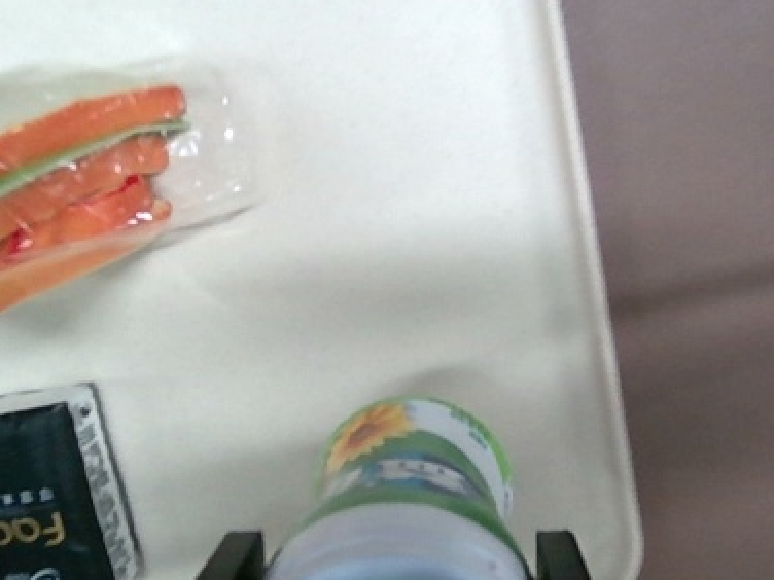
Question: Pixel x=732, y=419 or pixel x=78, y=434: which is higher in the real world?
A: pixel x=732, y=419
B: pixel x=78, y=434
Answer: B

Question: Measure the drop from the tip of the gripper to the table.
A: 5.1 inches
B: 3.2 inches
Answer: A

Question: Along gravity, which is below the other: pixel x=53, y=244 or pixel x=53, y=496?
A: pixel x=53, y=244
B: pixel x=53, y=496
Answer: B

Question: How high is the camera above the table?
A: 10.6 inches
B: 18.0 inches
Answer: A

